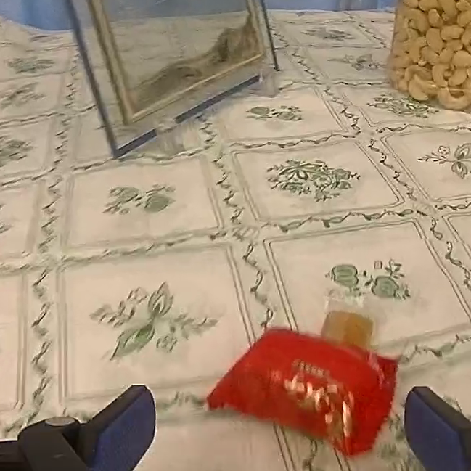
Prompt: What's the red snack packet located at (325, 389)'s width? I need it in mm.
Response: 33 millimeters.

